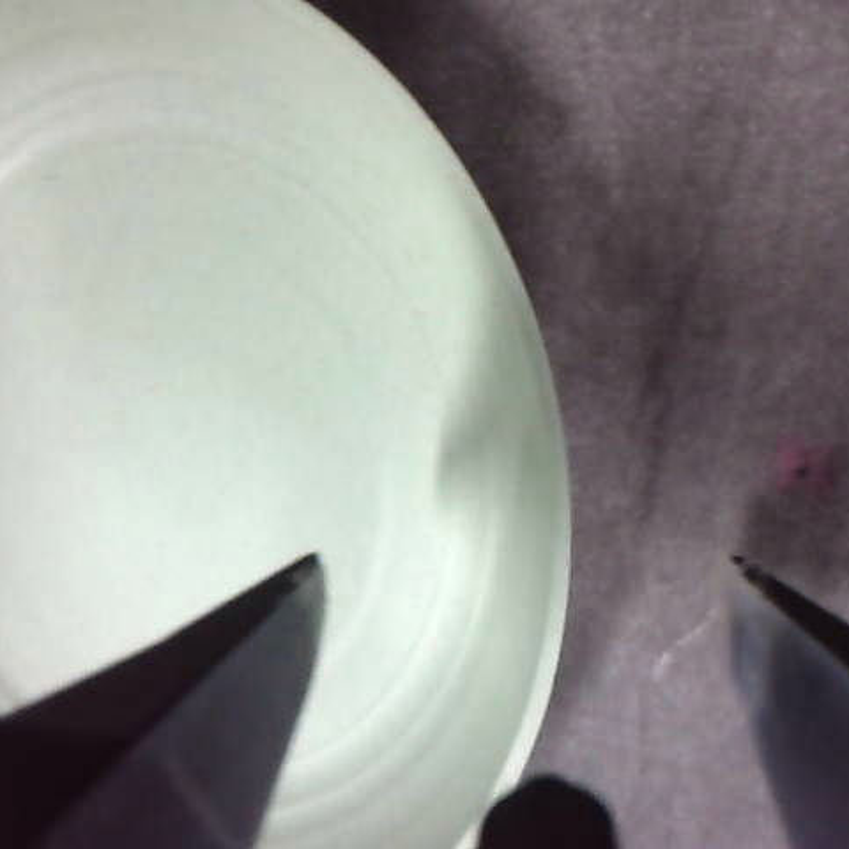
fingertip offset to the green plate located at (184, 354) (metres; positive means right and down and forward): [-0.08, -0.02, 0.06]
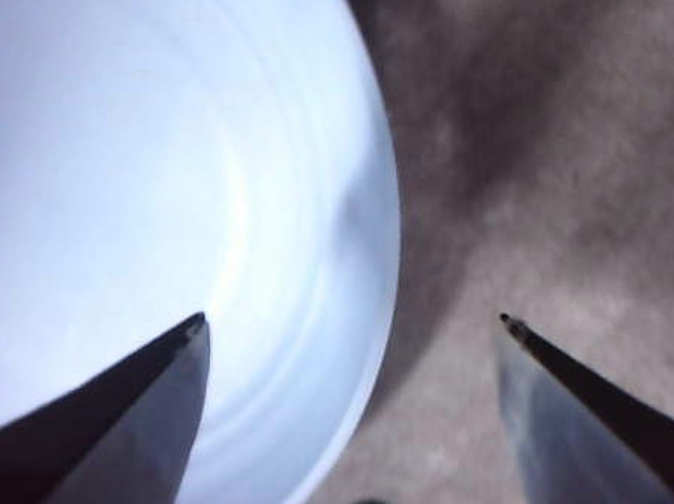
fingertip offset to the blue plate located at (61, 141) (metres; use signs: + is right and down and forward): [-0.08, -0.02, 0.07]
